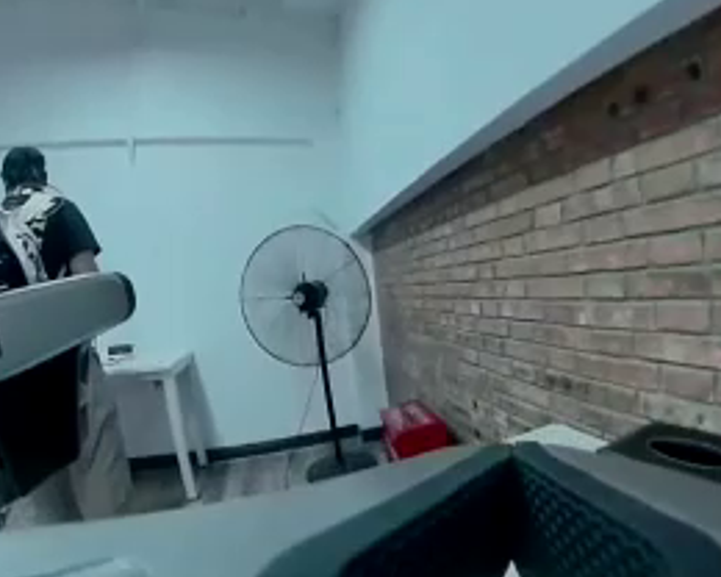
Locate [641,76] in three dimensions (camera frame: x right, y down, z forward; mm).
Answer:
(499, -394, 586)

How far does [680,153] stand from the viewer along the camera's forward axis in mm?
534

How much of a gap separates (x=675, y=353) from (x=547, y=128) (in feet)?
2.032

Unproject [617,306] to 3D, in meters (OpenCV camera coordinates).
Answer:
(0.508, 0.050, 0.741)

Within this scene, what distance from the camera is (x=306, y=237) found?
8.882 ft

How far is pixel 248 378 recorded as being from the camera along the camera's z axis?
294.6 cm

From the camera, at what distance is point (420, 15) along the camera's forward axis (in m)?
1.326

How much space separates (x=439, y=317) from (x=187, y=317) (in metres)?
1.830

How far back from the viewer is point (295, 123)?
9.926 ft

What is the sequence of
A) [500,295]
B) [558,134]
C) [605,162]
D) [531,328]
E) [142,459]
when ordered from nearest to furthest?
1. [605,162]
2. [558,134]
3. [531,328]
4. [500,295]
5. [142,459]

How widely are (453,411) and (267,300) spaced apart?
138.7cm

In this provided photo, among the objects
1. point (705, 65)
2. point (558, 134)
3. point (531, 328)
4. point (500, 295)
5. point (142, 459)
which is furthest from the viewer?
point (142, 459)

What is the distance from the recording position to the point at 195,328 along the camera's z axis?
2891mm

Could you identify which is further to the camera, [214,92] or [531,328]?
[214,92]

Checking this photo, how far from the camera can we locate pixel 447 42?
110.7 centimetres

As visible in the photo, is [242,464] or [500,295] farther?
[242,464]

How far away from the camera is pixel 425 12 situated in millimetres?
1277

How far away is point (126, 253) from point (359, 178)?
5.382ft

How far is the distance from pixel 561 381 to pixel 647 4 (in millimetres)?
867

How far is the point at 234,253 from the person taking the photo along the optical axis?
2951 mm

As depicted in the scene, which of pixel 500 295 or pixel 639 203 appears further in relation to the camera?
pixel 500 295

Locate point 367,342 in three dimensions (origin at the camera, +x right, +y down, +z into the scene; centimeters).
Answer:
(4.3, 38.6, 309.0)

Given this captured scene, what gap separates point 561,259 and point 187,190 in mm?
2656
